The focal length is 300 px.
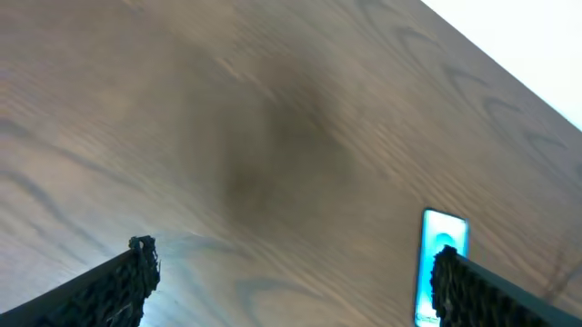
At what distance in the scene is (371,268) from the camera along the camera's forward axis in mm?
379

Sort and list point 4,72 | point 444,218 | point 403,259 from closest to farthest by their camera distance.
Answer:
1. point 4,72
2. point 403,259
3. point 444,218

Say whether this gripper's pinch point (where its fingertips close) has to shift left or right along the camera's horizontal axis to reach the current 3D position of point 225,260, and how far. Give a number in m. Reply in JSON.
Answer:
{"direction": "left", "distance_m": 0.075}

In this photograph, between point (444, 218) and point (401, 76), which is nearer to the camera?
point (444, 218)

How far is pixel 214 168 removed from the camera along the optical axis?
34.9 cm

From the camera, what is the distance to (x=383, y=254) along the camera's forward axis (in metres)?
0.389

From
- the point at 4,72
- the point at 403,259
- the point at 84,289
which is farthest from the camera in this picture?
the point at 403,259

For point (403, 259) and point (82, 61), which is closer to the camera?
point (82, 61)

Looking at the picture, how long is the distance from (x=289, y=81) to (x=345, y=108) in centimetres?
8.9

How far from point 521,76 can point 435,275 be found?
63.9cm

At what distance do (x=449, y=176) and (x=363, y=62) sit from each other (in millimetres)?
223

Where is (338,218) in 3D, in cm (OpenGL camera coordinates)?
(5.9, -7.0, -38.3)

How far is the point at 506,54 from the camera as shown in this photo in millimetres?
539

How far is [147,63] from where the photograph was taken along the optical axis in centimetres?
35.4

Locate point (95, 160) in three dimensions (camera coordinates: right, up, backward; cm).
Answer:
(-21.1, 0.4, -31.2)

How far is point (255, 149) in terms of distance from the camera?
370mm

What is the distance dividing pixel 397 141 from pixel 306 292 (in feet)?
0.828

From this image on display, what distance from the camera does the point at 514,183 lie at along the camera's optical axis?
496 mm

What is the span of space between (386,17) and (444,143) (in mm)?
232

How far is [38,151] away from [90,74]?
0.099 m

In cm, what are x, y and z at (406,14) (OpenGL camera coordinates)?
(20.0, 26.4, -51.4)

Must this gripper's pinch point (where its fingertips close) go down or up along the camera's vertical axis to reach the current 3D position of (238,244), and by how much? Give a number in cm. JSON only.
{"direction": "down", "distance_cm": 5.9}

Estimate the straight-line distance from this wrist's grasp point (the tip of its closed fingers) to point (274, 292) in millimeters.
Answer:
267

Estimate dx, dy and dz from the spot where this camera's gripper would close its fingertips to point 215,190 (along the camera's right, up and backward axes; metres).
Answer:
(-0.089, 0.003, -0.248)

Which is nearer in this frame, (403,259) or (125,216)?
(125,216)

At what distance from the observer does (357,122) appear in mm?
428

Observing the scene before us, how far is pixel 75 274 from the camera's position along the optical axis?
28.4cm
